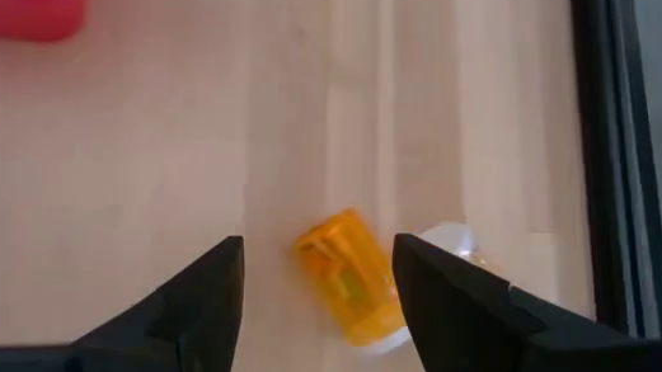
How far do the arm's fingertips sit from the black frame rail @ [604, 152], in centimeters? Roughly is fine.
28 centimeters.

